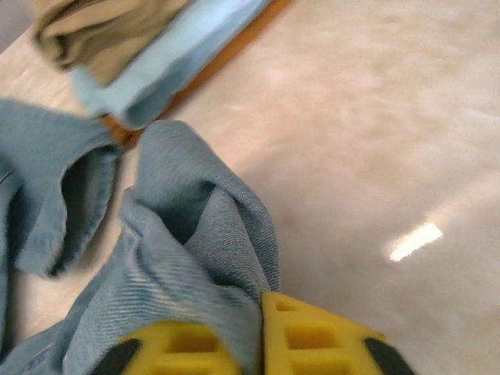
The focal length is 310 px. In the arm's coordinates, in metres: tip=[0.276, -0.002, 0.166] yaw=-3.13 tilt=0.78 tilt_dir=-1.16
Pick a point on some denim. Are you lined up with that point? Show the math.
Denim: at (136, 98)
Spot straight below the gripper: (323, 284)
Gap right in the image ≈ -0.145 m
Gap up in the image ≈ 0.158 m
Image right, in the arm's axes = (cos(yaw), sin(yaw)) = (cos(-3.13), sin(-3.13)) = (-1.000, -0.012)
Image up, in the arm's axes = (-sin(yaw), cos(yaw)) = (0.012, -1.000)
Move = gap right × image right + gap up × image up = -0.145 × (-1.000, -0.012) + 0.158 × (0.012, -1.000) = (0.147, -0.156) m
Target = tip + move = (0.276, -0.002) + (0.147, -0.156) = (0.423, -0.158) m
Length of the move = √(0.147² + (-0.156)²) = 0.214 m
Lined up (within 0.02 m)? 0.214 ≥ 0.02, so no
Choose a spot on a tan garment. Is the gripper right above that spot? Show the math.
Tan garment: at (94, 34)
Spot straight below the gripper: (323, 284)
Gap right in the image ≈ -0.159 m
Gap up in the image ≈ 0.198 m
Image right, in the arm's axes = (cos(yaw), sin(yaw)) = (cos(-3.13), sin(-3.13)) = (-1.000, -0.012)
Image up, in the arm's axes = (-sin(yaw), cos(yaw)) = (0.012, -1.000)
Move = gap right × image right + gap up × image up = -0.159 × (-1.000, -0.012) + 0.198 × (0.012, -1.000) = (0.161, -0.196) m
Target = tip + move = (0.276, -0.002) + (0.161, -0.196) = (0.437, -0.198) m
Length of the move = √(0.161² + (-0.196)²) = 0.254 m
Lined up (within 0.02 m)? 0.254 ≥ 0.02, so no
